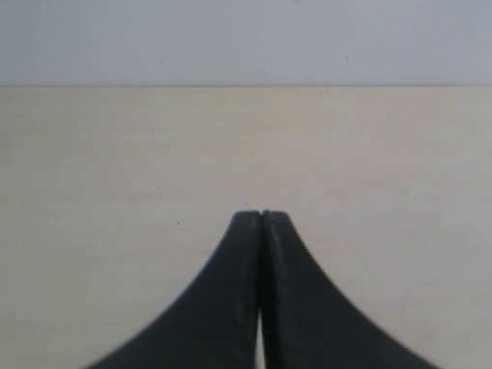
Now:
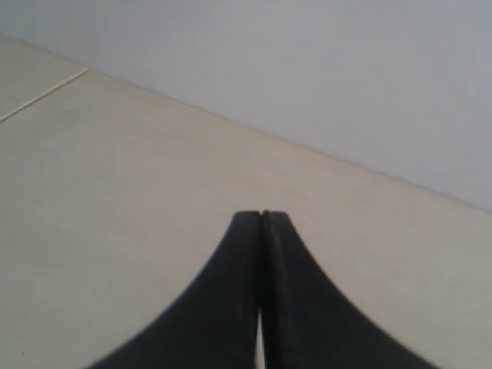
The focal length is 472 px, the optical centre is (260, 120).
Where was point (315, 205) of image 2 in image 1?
[200, 155]
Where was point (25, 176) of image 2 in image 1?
out of view
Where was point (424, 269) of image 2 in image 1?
[330, 181]
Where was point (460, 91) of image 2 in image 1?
out of view
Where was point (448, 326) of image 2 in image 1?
[366, 235]
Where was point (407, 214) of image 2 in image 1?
[302, 126]
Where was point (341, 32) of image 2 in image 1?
out of view
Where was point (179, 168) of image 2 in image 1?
[23, 174]
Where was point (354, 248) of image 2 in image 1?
[252, 189]
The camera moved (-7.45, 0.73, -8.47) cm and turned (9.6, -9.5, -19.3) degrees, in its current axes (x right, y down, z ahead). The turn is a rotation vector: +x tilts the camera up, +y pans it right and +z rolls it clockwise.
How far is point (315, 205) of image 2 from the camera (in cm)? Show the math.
In image 1: (200, 155)
Lens distortion: small
With the camera's turn undone = (200, 155) rotated by (-9.6, 9.5, 19.3) degrees = (255, 225)
Shift in x = 255 − 315 = -60 px
Pixels from centre = 255 − 260 = -5 px
Depth = (focal length × move right − pixels from centre × move ahead) ÷ shift = (472 × (-7.45) − (-5) × (-8.47)) ÷ (-60) = (-3516.4 − 42.35) ÷ (-60) = -3558.75 ÷ (-60) = 59.3 cm
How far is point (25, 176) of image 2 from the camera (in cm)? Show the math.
In image 1: out of view, so can't triangulate
Estimated depth ≈ 50.3 cm
